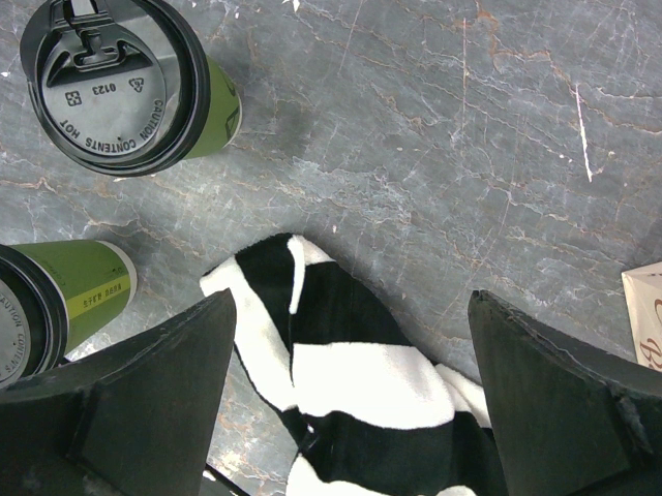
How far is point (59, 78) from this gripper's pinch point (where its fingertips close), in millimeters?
178

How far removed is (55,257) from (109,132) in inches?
4.07

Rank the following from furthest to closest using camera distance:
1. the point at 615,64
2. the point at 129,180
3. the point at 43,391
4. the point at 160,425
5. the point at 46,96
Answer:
the point at 129,180 > the point at 615,64 > the point at 46,96 > the point at 160,425 > the point at 43,391

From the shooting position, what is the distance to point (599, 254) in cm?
31.6

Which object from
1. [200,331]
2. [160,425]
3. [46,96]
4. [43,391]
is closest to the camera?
[43,391]

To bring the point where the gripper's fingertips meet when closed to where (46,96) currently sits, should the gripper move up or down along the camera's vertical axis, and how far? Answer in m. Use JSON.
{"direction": "up", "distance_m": 0.089}

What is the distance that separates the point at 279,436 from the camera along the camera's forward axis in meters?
0.368

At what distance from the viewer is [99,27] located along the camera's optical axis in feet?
0.679

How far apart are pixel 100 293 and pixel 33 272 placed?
0.188ft

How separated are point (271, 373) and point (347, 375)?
0.061 meters

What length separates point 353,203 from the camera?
32.9cm

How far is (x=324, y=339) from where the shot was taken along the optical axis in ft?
1.004

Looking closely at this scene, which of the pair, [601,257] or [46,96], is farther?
[601,257]

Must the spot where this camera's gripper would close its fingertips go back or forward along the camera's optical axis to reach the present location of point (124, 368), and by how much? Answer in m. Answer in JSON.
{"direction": "back", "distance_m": 0.065}

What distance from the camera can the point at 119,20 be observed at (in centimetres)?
20.5

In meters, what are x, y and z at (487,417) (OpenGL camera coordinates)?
(0.119, -0.129, -0.330)

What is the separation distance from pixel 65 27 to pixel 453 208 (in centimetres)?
24.9

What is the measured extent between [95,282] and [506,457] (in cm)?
27.3

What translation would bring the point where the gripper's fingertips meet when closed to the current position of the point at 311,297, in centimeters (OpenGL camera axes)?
(-1.9, -1.6, -15.7)

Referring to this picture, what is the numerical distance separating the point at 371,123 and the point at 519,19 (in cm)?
12.2

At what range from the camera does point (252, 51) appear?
1.048 feet

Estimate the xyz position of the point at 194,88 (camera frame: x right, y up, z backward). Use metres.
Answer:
(-0.064, 0.076, -0.217)

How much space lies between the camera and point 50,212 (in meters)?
0.357

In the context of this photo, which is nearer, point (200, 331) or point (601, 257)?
point (200, 331)

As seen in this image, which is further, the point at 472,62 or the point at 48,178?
the point at 48,178

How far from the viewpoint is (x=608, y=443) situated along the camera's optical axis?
0.065 meters

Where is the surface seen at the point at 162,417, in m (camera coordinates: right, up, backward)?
(-0.035, -0.036, -0.095)
